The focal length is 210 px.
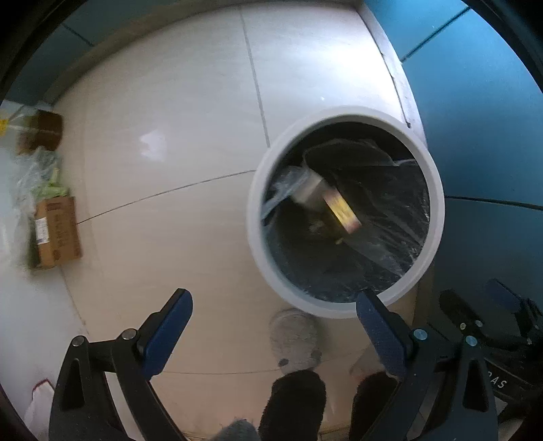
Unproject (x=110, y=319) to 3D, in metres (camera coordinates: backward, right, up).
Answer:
(-0.426, -0.467, -0.257)

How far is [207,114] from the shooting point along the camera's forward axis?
36.5cm

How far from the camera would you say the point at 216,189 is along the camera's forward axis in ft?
1.287

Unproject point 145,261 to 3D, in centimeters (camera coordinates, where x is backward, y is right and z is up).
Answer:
(-40.7, -28.9, -7.0)

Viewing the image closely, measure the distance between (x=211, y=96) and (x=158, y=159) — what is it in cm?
17.6

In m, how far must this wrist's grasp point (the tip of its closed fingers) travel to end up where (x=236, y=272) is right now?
0.304

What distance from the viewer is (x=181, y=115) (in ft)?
1.188

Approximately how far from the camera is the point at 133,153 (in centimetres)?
36.9

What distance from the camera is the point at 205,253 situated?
41.2cm

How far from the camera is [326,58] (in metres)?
0.343

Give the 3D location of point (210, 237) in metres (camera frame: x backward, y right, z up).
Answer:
(-0.407, -0.124, -0.014)

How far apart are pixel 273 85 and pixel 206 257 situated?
388mm

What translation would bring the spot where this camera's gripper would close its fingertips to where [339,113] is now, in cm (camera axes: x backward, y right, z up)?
(-7.3, 7.9, 17.1)

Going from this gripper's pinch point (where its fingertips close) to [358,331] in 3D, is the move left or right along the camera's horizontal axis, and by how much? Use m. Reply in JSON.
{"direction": "right", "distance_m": 0.237}

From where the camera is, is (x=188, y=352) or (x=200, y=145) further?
(x=188, y=352)

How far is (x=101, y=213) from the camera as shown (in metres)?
0.387

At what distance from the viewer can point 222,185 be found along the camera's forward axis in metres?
0.391

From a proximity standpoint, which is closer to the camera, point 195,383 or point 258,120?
point 258,120

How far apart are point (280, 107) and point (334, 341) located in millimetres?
574

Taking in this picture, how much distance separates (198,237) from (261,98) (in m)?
0.314

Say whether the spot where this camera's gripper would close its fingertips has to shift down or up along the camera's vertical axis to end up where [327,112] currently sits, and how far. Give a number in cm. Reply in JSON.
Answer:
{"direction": "up", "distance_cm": 17.1}

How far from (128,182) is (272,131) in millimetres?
336

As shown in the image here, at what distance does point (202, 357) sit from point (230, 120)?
57.3cm

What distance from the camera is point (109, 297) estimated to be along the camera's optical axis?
0.416 m

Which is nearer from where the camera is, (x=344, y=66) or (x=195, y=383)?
(x=344, y=66)
